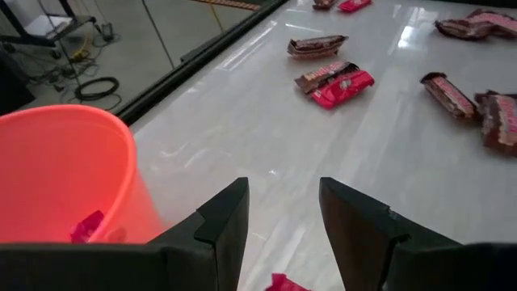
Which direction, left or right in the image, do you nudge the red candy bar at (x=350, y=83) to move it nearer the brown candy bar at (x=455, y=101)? right
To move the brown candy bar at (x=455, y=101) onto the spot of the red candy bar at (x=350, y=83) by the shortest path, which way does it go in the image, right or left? left
